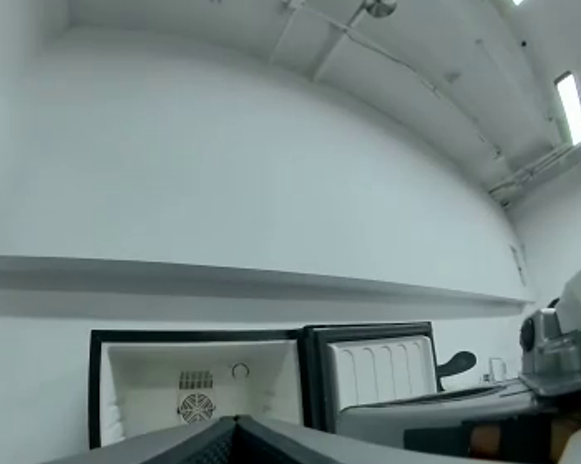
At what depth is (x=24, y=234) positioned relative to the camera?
18.11 inches

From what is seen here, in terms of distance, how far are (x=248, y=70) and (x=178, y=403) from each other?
172.8cm

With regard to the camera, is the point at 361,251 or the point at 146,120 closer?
the point at 146,120

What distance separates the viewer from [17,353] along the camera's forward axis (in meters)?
0.389

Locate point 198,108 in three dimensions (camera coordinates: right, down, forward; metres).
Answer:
(-0.375, -0.563, 1.052)

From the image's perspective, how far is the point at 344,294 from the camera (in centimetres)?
115.5

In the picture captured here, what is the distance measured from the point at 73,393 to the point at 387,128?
8.210ft

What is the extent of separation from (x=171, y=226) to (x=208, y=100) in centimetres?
72.8

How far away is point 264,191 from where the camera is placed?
38.32 inches

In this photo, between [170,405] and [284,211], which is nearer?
[170,405]

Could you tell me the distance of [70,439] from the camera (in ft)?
1.158

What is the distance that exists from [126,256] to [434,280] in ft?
4.784

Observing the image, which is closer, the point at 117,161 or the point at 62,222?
the point at 62,222

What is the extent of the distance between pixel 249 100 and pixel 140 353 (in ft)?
4.222

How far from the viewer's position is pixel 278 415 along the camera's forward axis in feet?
1.492

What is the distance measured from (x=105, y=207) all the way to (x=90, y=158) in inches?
8.60

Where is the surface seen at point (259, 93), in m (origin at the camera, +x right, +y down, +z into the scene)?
(-0.139, -0.768, 1.364)

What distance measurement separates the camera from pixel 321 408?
37.6 cm

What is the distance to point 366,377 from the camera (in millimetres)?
461

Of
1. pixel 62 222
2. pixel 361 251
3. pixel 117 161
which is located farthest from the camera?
pixel 361 251

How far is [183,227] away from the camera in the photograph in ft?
2.376

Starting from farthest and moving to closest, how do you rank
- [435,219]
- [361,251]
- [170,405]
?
1. [435,219]
2. [361,251]
3. [170,405]

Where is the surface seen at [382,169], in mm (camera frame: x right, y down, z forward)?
(566, -390, 1598)
